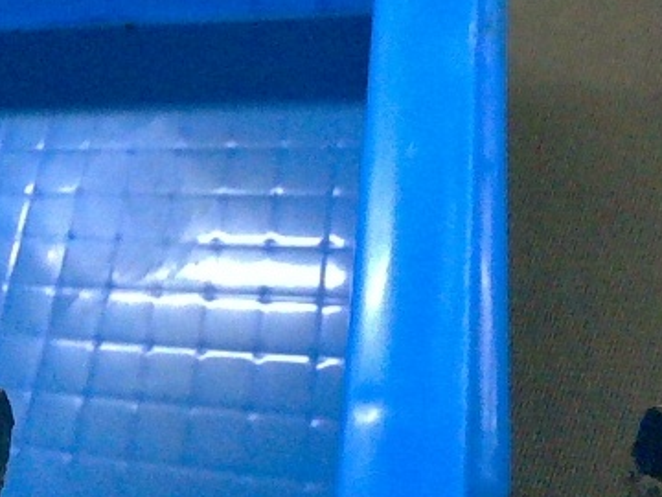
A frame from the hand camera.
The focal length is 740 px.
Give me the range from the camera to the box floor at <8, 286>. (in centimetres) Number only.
27.7
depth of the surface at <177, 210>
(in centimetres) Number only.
28.3
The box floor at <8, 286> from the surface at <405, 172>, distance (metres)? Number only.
0.227
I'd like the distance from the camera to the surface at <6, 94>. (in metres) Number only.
0.314
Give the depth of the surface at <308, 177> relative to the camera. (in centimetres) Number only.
28.2
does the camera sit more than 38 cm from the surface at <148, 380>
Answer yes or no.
no
